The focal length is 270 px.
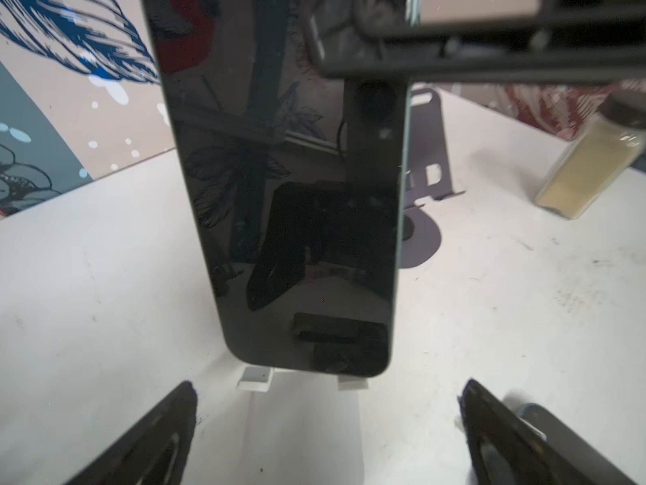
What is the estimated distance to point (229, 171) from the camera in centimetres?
8.9

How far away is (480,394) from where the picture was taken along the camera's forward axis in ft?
0.277

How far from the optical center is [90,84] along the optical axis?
0.986ft

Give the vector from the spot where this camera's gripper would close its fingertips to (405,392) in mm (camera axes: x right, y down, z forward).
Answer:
(54, 45, 86)

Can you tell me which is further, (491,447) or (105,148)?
(105,148)

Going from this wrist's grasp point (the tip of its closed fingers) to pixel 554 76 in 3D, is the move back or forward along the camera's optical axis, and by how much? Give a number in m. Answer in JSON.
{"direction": "back", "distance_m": 0.044}

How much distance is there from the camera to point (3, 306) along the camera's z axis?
0.221 metres

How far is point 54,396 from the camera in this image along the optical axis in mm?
183

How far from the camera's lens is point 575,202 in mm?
267

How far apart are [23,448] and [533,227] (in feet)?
1.411

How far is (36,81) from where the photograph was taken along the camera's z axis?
10.73 inches

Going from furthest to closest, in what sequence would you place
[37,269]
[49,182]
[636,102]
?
[49,182] → [37,269] → [636,102]

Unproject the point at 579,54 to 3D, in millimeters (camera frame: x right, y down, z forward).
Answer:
(47, -32, 49)

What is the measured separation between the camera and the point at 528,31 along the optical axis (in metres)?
0.051

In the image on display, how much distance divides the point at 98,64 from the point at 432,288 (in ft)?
1.346

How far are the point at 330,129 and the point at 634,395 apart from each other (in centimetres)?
26.9

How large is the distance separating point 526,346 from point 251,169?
0.232 m

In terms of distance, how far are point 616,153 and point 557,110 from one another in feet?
0.839

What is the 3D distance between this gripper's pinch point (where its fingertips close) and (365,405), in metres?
0.099

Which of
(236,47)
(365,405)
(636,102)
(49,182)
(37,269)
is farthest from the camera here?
(49,182)

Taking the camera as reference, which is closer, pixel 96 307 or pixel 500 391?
pixel 500 391

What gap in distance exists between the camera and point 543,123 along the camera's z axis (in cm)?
43.8

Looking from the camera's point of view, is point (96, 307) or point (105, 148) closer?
point (96, 307)

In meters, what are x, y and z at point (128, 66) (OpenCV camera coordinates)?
(-0.226, -0.192, 0.314)

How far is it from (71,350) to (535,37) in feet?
0.954

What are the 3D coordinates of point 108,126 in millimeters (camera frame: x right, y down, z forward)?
(-260, -131, 329)

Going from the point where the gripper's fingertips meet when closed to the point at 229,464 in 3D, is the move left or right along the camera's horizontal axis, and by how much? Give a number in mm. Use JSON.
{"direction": "left", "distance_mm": 56}
